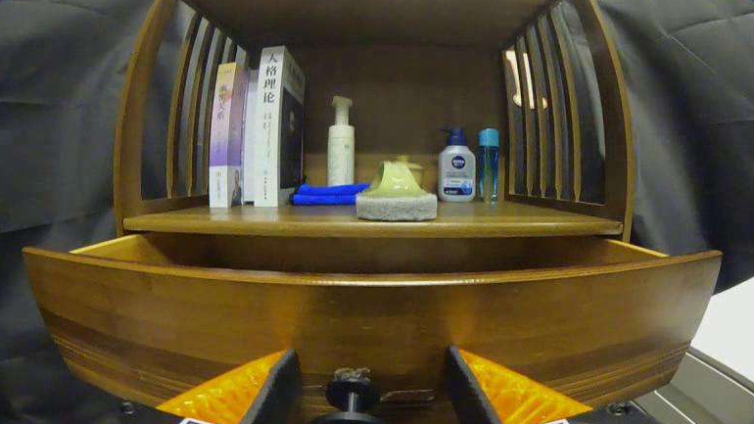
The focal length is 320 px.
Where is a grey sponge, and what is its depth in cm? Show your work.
Pixel: (375, 207)
Opposite edges: (356, 208), (437, 206)
Span in the image = sqrt((437 - 356)^2 + (208 - 206)^2) = 81 px
Physical span: about 7.1 cm
Depth = focal length * physical span / span in the image = 320 * 7.1 / 81 = 28.0 cm
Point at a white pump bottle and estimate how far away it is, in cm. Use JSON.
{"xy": [340, 150], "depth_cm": 49.5}
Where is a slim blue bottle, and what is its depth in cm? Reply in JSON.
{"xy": [488, 138], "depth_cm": 50.0}
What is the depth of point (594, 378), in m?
0.149
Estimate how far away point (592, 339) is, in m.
0.144
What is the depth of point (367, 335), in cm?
14.0
